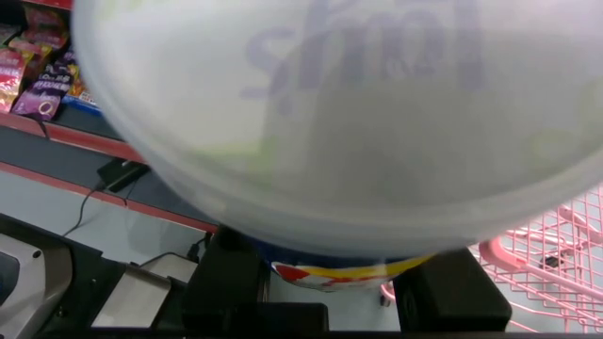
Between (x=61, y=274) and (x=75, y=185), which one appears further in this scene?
(x=75, y=185)

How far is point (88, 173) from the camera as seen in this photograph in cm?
110.7

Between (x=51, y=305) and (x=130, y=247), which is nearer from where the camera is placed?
(x=51, y=305)

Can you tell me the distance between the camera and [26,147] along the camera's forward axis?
1.157m

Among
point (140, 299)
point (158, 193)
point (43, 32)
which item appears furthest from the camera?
point (158, 193)

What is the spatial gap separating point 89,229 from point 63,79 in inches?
23.93

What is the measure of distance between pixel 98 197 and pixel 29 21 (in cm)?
56.9

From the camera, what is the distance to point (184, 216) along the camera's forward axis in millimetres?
1065

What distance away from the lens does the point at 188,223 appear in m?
1.081

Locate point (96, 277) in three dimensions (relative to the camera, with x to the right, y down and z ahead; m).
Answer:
(-0.203, 0.109, 0.311)

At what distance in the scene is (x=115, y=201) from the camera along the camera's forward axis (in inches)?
44.06

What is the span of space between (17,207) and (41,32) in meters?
0.718

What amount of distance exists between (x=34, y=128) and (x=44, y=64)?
0.579 feet

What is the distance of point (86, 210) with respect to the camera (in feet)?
3.810

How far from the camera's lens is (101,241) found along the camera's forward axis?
1122 mm

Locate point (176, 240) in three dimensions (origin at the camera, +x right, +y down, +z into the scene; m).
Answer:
(-0.434, 0.255, 1.104)

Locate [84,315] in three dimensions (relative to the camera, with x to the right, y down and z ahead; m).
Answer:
(-0.198, 0.136, 0.287)

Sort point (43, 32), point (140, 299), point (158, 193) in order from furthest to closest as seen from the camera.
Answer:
point (158, 193), point (43, 32), point (140, 299)

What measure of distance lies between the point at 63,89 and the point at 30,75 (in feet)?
0.354

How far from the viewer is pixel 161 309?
10.99 inches

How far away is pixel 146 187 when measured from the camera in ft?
3.619

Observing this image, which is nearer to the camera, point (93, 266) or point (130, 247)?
point (93, 266)

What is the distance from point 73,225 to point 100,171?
247 millimetres
